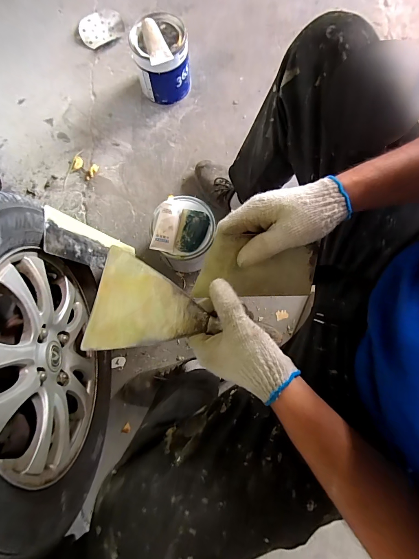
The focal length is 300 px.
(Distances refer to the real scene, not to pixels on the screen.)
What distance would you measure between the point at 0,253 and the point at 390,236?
53.0cm

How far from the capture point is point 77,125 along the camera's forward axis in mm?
908

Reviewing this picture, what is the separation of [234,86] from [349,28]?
0.62 m

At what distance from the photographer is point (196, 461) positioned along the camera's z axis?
31.6cm

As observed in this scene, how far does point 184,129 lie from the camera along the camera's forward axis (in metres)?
0.89

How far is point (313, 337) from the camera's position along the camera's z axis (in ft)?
1.31

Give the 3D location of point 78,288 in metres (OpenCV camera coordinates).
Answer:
(-0.294, 0.020, 0.677)

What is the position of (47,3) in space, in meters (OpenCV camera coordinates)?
(-0.549, -0.934, 1.023)

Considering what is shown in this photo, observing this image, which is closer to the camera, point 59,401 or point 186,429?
point 186,429

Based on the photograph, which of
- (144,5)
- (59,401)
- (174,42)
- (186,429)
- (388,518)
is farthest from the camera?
(144,5)

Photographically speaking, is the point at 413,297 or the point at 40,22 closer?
the point at 413,297

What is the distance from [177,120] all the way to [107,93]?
0.807ft

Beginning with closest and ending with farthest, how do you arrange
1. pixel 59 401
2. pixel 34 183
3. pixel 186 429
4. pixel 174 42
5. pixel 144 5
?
pixel 186 429, pixel 59 401, pixel 174 42, pixel 34 183, pixel 144 5

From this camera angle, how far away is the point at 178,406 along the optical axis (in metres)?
0.45

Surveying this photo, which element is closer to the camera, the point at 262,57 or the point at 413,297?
the point at 413,297

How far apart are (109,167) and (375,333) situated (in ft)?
2.69

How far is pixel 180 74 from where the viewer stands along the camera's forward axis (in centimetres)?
82.9

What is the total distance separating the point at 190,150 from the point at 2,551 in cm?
88.4

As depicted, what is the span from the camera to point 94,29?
0.97 metres

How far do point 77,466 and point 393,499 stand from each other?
0.49 meters

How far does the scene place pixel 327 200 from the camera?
0.29 meters

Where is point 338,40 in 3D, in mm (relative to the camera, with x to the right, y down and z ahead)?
(157, -289, 366)

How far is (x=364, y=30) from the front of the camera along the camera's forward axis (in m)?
0.36
